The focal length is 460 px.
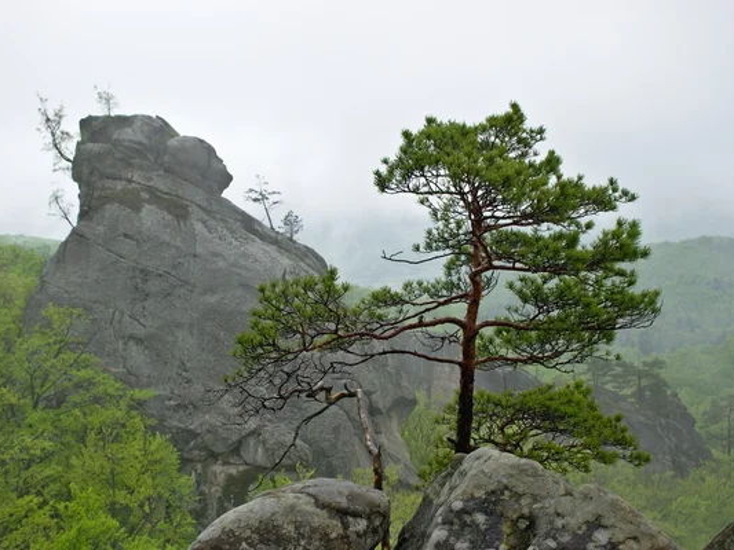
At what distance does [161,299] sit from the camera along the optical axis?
37.5 m

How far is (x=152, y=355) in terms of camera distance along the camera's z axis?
1396 inches

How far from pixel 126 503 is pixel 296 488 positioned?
80.1 feet

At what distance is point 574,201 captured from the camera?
350 inches

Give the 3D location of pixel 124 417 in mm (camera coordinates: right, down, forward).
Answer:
(-15364, 9036, 29092)

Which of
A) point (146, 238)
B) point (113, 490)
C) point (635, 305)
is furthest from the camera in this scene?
point (146, 238)

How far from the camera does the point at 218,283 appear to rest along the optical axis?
39245 mm

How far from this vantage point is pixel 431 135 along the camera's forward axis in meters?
9.16

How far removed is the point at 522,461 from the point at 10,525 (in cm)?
2516

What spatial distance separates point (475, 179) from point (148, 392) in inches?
1160

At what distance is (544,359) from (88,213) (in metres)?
41.5

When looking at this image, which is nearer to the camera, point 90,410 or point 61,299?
point 90,410

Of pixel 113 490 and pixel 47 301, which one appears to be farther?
pixel 47 301

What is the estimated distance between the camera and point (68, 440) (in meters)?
27.9

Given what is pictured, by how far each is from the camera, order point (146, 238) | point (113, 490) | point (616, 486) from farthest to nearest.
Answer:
point (616, 486) > point (146, 238) > point (113, 490)

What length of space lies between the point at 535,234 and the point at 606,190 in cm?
162

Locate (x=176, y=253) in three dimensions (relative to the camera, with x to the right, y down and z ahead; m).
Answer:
(-16.41, -1.84, 39.68)

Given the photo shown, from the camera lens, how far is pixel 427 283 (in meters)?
11.8

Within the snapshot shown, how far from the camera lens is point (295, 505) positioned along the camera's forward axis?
20.4 ft

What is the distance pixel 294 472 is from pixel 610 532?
3170 centimetres

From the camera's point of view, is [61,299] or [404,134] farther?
[61,299]

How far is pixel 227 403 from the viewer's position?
34768mm

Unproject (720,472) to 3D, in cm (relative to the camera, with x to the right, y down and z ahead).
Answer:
(4860, 2713, 6385)
